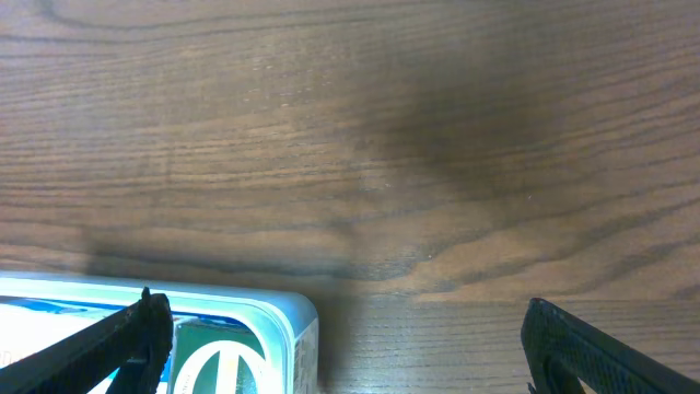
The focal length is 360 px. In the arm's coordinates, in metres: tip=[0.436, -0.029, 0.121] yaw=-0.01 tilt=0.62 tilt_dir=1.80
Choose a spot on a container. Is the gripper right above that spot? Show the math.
Container: pixel (238, 337)
Where the gripper would land: (382, 287)
Error right in the image: about -0.067 m
Error up in the image: about -0.022 m
Image right, in the arm's axes = (cos(yaw), sin(yaw)) = (cos(-0.01), sin(-0.01)) = (1.000, -0.010)
Image up, in the arm's axes = (-sin(yaw), cos(yaw)) = (0.010, 1.000)
Move = error right * image right + error up * image up = -0.067 * (1.000, -0.010) + (-0.022) * (0.010, 1.000) = (-0.067, -0.021) m
Target = tip + move = (0.436, -0.029) + (-0.067, -0.021) = (0.369, -0.050) m
Distance to move = sqrt((-0.067)^2 + (-0.021)^2) = 0.070 m
Lined up (within 0.02 m)? 0.070 >= 0.02, so no
